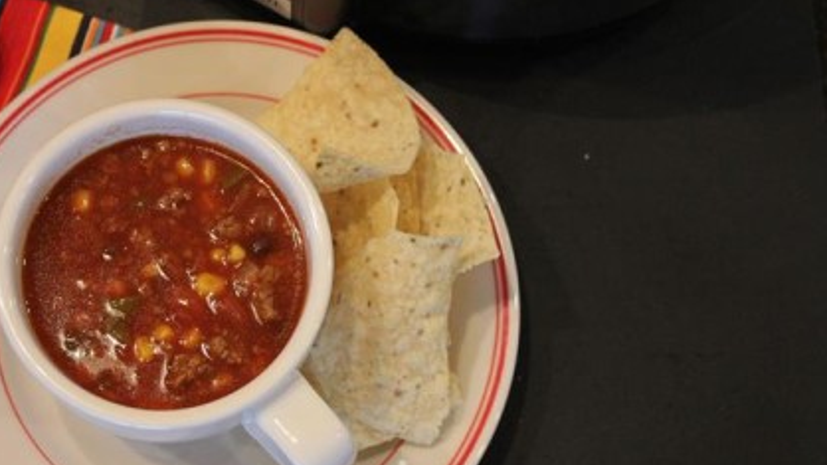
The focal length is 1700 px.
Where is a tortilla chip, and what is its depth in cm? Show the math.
Position in the image: (390, 339)
Endpoints: (376, 442), (404, 234)
Size in pixels = sqrt((404 - 376)^2 + (442 - 234)^2) = 210 px
True size ≈ 7.8 cm
Depth = focal length * true size / size in pixels = 1700 * 7.8 / 210 = 63.1 cm
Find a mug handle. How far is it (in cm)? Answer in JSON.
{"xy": [303, 434], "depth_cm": 57.9}
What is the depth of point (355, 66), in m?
0.662
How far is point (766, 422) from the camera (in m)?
0.712
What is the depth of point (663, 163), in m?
0.759
